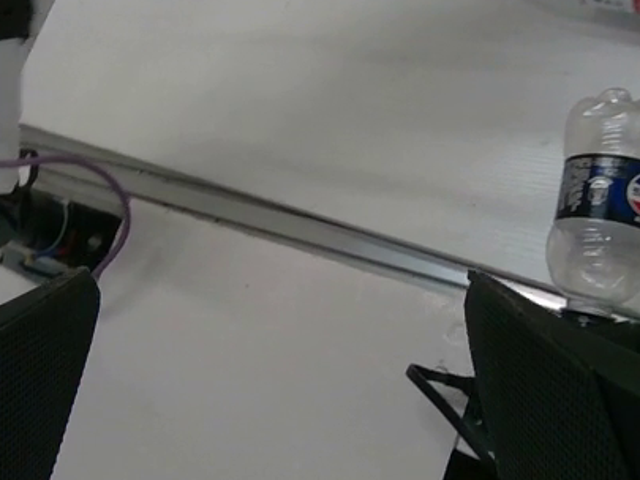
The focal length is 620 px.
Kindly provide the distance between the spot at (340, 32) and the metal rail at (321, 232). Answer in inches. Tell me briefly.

My estimate is 7.8 inches.

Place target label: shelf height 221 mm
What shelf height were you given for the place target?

The shelf height given for the place target is 221 mm.

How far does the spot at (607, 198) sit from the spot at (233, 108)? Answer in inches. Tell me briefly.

Best guess: 15.1 inches.

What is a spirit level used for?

A spirit level is used to check whether a surface is perfectly horizontal or vertical.

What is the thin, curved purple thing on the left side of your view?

A purple cable

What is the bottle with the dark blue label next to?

The bottle with the dark blue label is next to the long metal rail.

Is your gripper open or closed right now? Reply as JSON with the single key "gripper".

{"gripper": "open"}

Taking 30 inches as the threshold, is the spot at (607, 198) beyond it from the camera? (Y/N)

N

